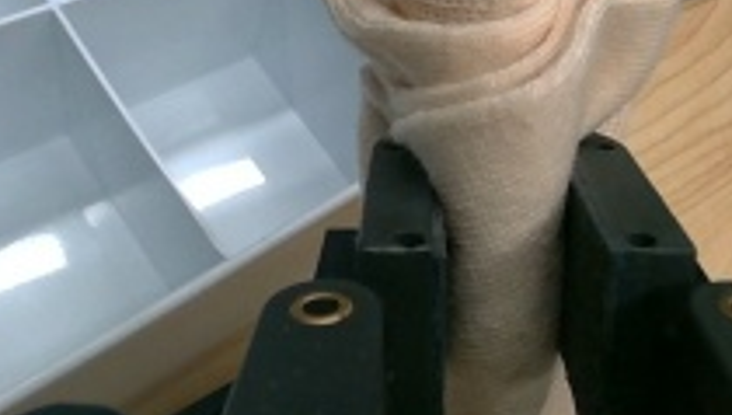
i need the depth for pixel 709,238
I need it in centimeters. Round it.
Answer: approximately 26 cm
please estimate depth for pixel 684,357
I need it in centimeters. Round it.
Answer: approximately 7 cm
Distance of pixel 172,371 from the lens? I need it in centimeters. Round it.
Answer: approximately 18 cm
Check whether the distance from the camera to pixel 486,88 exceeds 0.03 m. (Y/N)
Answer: Y
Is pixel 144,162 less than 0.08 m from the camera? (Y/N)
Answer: N
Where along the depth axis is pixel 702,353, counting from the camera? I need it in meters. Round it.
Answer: approximately 0.07 m
